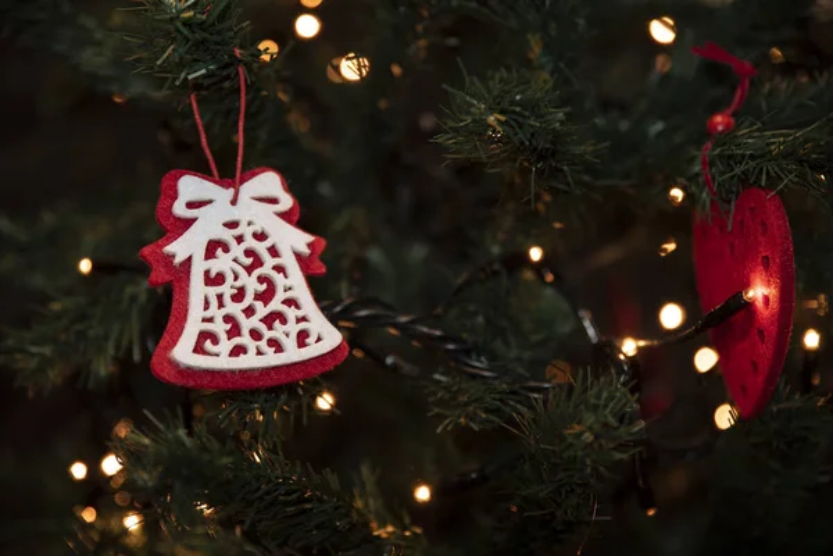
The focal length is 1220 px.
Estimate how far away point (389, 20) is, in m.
0.521
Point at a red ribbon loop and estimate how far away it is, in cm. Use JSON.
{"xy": [737, 102], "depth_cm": 47.4}
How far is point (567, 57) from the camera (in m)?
0.505
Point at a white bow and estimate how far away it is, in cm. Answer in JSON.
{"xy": [222, 210], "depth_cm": 44.1}
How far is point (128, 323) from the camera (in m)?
0.533
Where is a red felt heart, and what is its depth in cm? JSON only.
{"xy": [742, 271], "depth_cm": 44.7}
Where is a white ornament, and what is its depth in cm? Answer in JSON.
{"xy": [245, 280], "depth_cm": 43.2}
